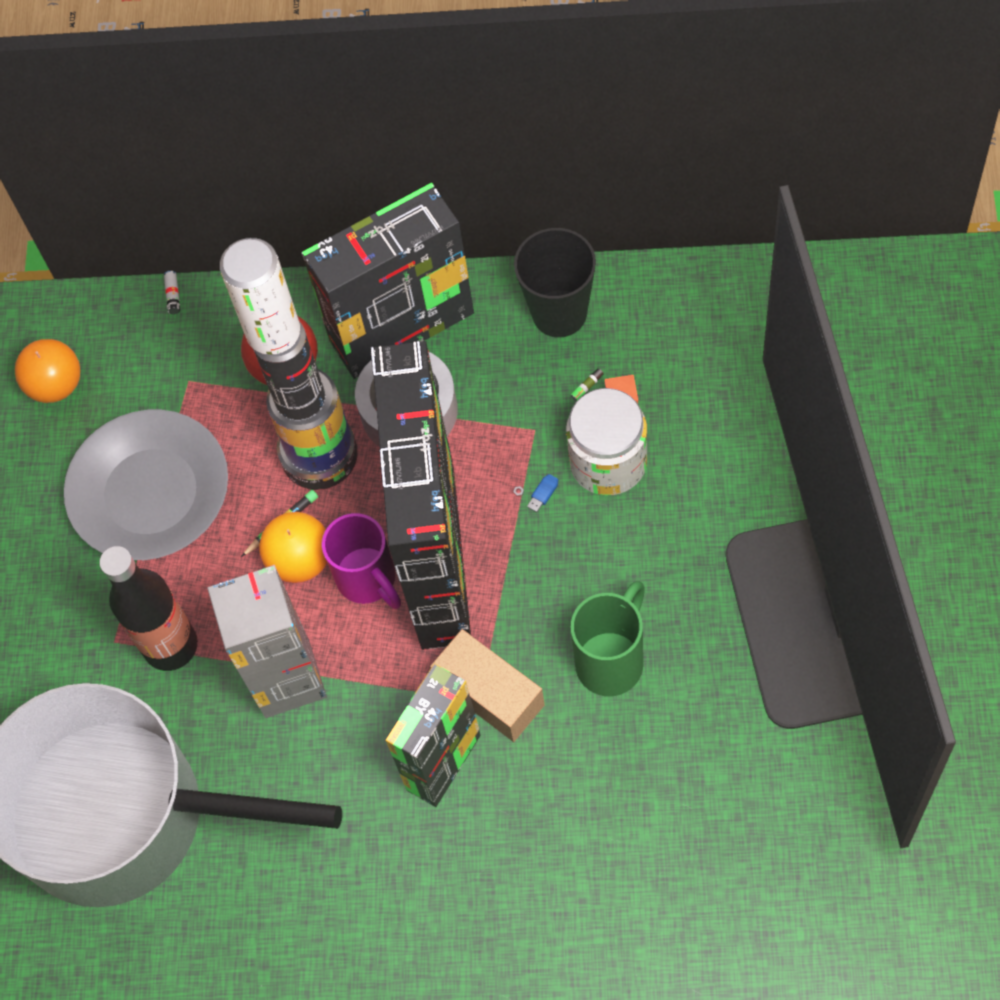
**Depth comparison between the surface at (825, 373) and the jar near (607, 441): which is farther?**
the jar near (607, 441)

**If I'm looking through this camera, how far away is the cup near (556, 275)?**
about 2.22 meters

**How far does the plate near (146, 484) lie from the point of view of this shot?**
about 2.18 meters

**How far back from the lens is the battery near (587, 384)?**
about 2.18 meters

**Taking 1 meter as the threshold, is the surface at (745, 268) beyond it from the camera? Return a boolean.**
true

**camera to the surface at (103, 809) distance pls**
about 2.03 meters

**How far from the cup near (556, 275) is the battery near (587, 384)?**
about 0.13 meters

